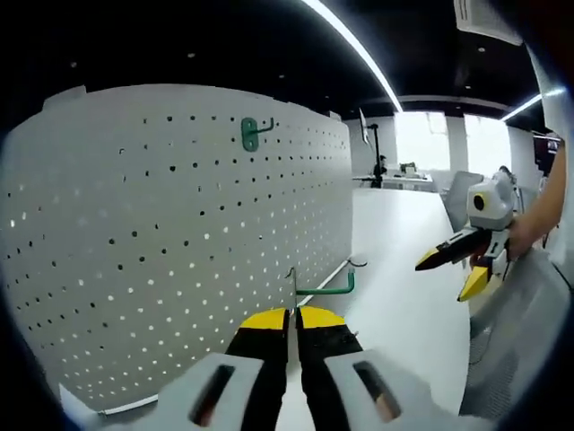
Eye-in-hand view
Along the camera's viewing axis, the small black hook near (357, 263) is 501 millimeters out.
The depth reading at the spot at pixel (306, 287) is 367 millimeters.
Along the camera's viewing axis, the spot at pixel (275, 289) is 295 millimeters out.
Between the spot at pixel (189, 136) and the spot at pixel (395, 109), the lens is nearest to the spot at pixel (189, 136).
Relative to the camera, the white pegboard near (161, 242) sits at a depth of 156 millimeters.
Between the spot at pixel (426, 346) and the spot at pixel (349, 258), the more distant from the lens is the spot at pixel (349, 258).
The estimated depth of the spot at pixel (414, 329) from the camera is 241 millimeters.
